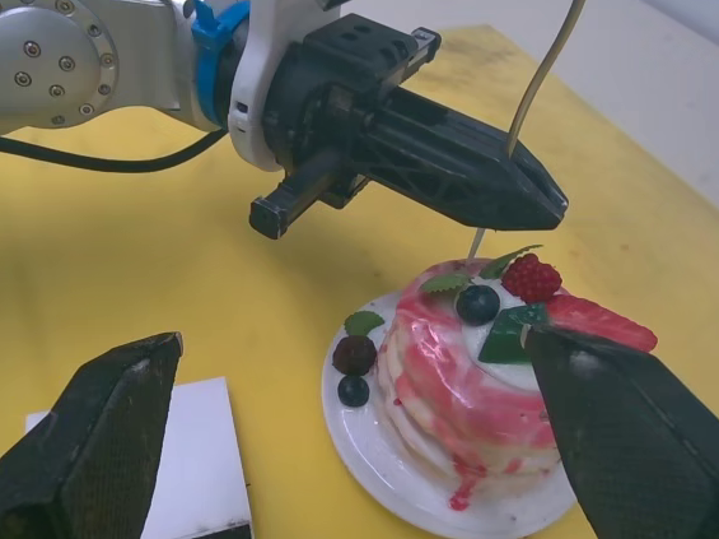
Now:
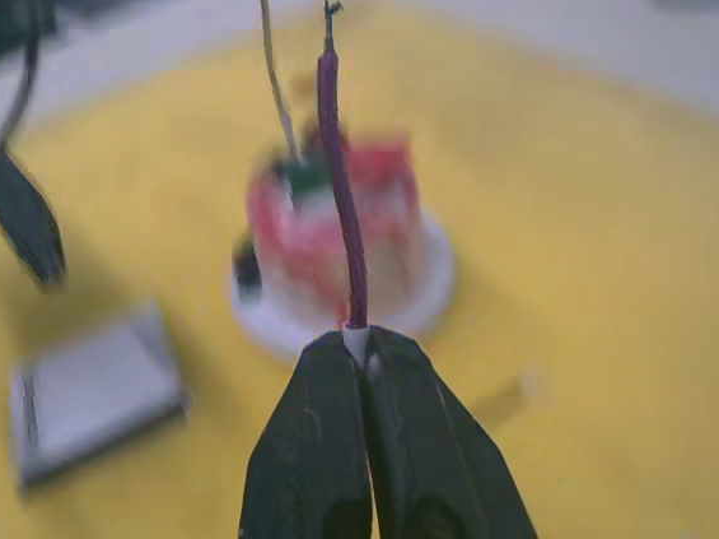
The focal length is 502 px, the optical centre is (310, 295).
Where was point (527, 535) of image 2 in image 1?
on the gripper
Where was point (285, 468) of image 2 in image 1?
on the gripper
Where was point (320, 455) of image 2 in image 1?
on the gripper
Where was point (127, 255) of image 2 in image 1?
[188, 325]
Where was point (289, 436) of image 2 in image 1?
on the gripper
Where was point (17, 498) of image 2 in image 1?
out of view
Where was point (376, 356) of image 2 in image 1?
on the gripper
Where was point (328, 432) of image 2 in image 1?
on the gripper
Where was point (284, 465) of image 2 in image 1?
on the gripper
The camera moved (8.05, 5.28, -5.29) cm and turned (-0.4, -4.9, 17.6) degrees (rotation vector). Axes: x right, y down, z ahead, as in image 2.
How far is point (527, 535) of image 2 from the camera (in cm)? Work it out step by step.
Same point in image 1: it moves with the camera, so can't triangulate
Estimated depth ≈ 5.8 cm
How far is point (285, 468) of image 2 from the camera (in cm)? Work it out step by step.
Same point in image 1: it moves with the camera, so can't triangulate
Estimated depth ≈ 6.4 cm
